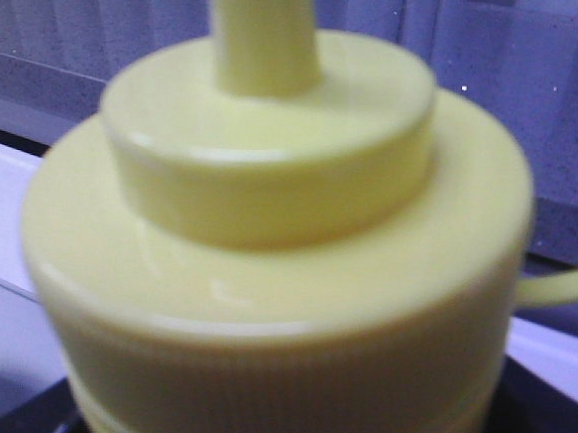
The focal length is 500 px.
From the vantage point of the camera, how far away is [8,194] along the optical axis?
1.397 ft

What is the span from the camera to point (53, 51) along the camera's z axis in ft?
1.446

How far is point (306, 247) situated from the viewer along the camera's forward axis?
0.060 meters

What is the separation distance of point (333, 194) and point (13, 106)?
48.3 centimetres

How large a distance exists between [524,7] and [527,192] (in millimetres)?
900

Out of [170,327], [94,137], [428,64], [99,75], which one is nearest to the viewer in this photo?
[170,327]

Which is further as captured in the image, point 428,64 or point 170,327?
point 428,64

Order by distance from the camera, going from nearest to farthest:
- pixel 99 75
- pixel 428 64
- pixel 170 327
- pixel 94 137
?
pixel 170 327 < pixel 94 137 < pixel 99 75 < pixel 428 64

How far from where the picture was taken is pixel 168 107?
0.215ft

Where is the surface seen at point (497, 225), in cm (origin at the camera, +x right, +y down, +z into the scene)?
(2.7, 0.1, 6.4)

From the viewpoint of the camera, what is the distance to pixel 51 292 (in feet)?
0.195

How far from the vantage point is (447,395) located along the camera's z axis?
63 millimetres

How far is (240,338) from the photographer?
52 millimetres

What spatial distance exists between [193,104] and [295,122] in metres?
0.015

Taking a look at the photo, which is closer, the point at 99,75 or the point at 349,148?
the point at 349,148

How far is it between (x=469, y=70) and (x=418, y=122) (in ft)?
1.505

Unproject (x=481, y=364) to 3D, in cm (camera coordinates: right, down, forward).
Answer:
(2.6, 2.0, 6.7)

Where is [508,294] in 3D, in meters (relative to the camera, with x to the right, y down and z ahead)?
(0.030, 0.011, 0.068)

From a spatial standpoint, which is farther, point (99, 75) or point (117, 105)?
point (99, 75)

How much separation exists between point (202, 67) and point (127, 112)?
14mm

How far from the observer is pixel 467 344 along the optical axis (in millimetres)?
62

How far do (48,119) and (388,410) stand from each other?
0.457 meters

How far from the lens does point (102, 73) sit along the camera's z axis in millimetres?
404
